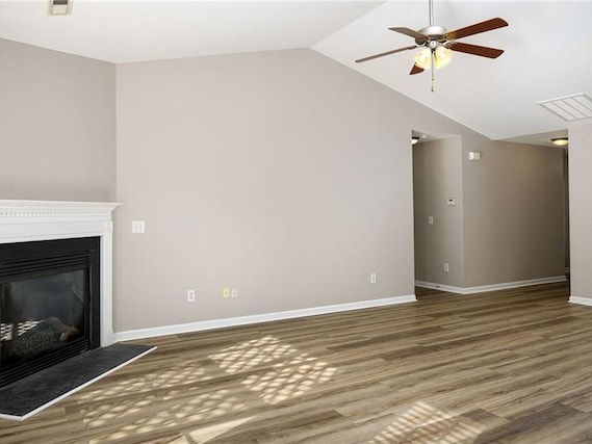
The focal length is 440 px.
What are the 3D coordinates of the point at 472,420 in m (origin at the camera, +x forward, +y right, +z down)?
(2.57, 1.02, 1.15)

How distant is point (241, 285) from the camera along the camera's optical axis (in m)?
4.90

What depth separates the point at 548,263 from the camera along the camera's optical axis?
25.5ft

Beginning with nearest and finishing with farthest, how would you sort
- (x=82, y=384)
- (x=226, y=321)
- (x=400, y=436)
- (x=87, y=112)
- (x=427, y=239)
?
(x=400, y=436) → (x=82, y=384) → (x=87, y=112) → (x=226, y=321) → (x=427, y=239)

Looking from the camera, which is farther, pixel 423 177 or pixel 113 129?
pixel 423 177

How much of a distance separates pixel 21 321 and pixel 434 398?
3.05 metres

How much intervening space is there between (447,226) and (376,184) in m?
1.72

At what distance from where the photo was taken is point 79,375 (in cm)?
326

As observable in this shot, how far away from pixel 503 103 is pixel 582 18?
1832 millimetres

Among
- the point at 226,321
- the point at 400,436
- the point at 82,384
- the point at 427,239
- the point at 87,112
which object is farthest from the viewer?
the point at 427,239

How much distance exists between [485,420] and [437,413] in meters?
0.26

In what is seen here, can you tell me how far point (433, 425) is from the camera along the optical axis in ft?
8.25

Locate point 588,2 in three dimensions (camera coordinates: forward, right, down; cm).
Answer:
(385, 252, -190)

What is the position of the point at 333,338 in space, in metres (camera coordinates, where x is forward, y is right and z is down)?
(4.36, 0.37, 1.16)

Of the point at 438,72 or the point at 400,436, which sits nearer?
the point at 400,436

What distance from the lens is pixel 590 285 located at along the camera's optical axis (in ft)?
19.5

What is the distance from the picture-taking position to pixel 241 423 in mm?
2540

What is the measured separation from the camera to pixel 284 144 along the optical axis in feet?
17.1

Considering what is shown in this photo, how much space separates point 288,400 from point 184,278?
2137 millimetres

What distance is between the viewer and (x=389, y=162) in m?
6.05

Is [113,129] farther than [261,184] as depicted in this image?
No

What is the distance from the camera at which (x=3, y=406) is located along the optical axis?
2730mm

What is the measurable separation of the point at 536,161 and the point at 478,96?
8.22 ft
